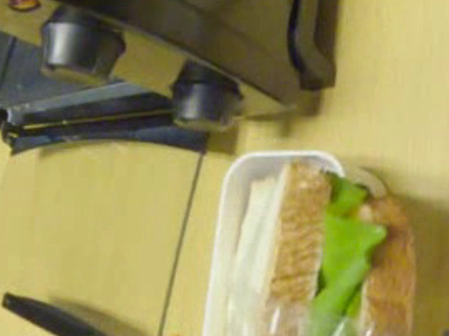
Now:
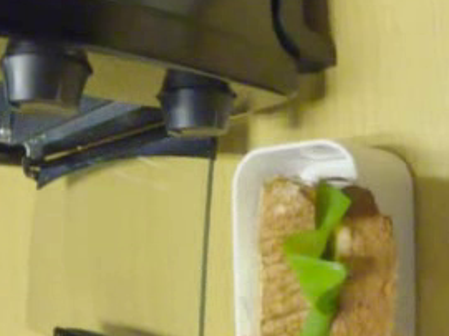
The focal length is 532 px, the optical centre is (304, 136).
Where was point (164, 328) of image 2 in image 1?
[120, 309]
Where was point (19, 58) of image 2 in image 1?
[62, 25]
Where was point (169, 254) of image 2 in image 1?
[134, 238]
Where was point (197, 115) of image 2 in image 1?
[206, 108]
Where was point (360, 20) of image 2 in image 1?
[363, 50]
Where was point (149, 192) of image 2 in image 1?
[127, 176]
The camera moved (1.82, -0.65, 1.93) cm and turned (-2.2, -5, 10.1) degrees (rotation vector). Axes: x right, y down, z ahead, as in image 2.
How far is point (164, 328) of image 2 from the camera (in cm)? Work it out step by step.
In image 1: (120, 309)
Lens distortion: too large to triangulate
Depth by eye ≈ 33.9 cm
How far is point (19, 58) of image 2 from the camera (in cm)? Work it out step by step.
In image 1: (62, 25)
Lens distortion: too large to triangulate
Depth by eye ≈ 16.3 cm
